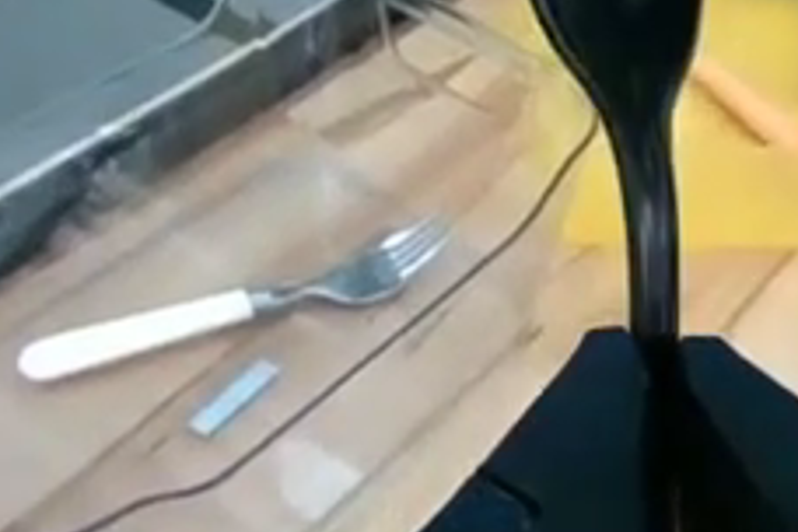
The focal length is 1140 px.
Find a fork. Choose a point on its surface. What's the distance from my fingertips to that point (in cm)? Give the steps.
Where the fingertips would meet: pixel (659, 388), depth ≈ 11.0 cm
Fork: pixel (369, 281), depth ≈ 47.7 cm
Forward = object depth - fingertip depth = 47.7 - 11.0 = 36.7 cm
Right of the fingertips ≈ -8.8 cm
Down from the fingertips ≈ 2.0 cm
Distance = sqrt(forward^2 + right^2 + down^2) = sqrt(36.7^2 + (-8.8)^2 + 2.0^2) = 37.8 cm
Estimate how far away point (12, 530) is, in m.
0.377
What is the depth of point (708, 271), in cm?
50.9
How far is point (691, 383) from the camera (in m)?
0.093
